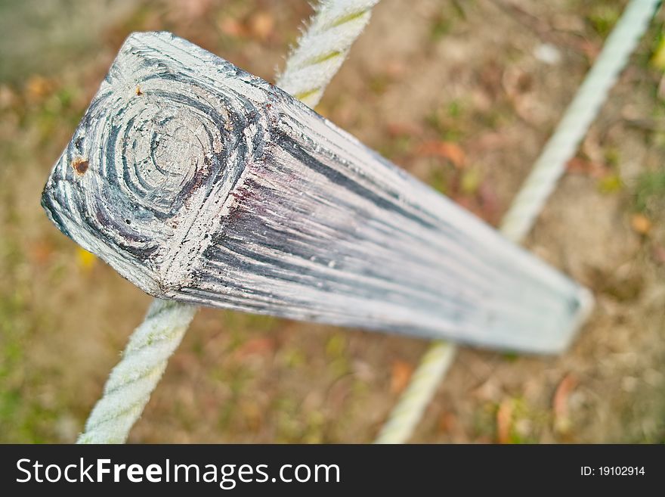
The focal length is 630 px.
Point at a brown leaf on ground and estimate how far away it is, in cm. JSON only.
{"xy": [563, 404], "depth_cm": 73.0}
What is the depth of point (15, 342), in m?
0.850
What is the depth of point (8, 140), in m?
0.882
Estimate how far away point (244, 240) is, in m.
0.267
